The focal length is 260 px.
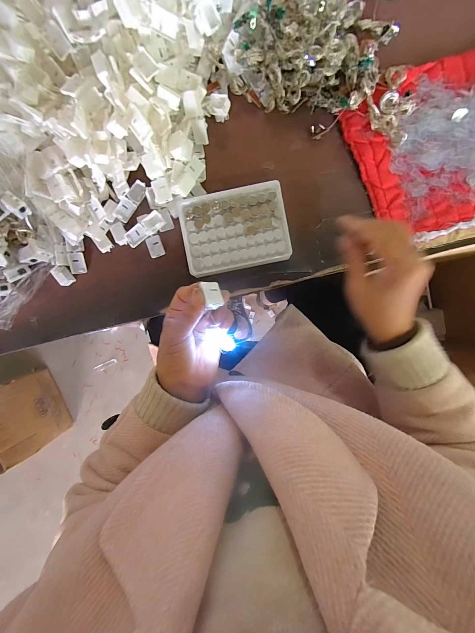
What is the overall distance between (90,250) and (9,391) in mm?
867

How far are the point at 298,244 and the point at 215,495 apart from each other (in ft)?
0.970

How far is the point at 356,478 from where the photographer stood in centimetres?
17.2

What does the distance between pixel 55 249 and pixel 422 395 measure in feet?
1.567

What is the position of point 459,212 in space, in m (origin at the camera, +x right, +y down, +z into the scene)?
(0.287, -0.134, 0.339)

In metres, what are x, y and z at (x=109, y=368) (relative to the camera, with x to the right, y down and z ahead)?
(-0.540, 0.220, 1.111)

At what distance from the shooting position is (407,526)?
0.168 metres

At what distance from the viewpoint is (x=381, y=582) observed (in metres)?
0.155

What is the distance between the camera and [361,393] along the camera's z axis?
1.289ft

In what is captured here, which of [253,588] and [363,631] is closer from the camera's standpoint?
[363,631]

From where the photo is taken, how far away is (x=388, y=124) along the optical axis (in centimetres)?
33.1

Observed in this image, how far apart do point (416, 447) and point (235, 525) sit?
0.146 m

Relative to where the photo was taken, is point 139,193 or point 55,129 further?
point 139,193

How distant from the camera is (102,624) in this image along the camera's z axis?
0.554 ft

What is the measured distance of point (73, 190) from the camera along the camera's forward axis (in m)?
0.321

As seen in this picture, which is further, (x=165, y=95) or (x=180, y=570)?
(x=165, y=95)

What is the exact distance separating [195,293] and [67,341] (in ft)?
3.638

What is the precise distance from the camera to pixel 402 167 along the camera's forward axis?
33.9 cm

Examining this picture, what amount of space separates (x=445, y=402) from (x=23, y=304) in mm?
531

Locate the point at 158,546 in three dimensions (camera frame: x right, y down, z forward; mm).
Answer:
(-55, 159, 182)

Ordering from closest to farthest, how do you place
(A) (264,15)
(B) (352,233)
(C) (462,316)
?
1. (B) (352,233)
2. (A) (264,15)
3. (C) (462,316)

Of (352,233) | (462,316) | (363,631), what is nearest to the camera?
(363,631)

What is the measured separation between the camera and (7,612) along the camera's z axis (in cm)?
17.6
